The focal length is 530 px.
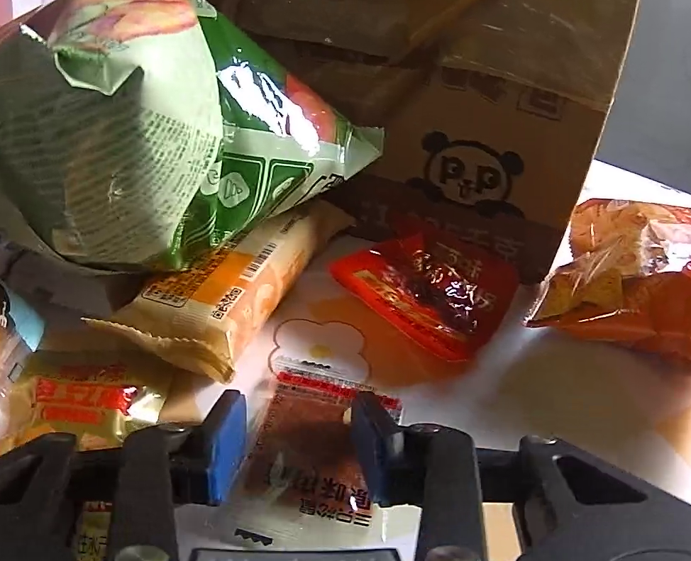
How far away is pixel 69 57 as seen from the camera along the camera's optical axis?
8.5 cm

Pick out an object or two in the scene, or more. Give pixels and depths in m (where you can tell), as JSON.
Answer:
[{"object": "flat clear-wrapped brown snack", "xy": [311, 447]}, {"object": "table", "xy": [548, 398], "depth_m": 0.196}, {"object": "yellow cracker pack", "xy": [222, 298], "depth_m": 0.175}]

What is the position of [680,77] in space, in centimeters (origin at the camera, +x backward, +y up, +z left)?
(-124.5, 58.3, -99.8)

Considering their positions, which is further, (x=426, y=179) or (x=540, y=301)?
(x=426, y=179)

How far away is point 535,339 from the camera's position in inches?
8.78

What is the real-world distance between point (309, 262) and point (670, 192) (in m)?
0.388

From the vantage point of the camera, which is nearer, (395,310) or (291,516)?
(291,516)

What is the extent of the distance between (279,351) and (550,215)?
13.8 cm

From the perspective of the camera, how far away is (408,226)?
25.6 centimetres

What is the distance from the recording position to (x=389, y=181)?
0.807 feet

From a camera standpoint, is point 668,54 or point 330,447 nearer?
point 330,447

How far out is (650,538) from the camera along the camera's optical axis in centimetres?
5.6

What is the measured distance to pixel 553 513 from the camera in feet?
0.222

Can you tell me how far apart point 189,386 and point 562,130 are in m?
0.183

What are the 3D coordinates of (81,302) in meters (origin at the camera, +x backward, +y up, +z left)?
(-0.189, -0.009, 0.103)

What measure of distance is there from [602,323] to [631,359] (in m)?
0.059

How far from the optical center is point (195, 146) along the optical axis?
0.126m

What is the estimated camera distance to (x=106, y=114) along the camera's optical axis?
93 millimetres
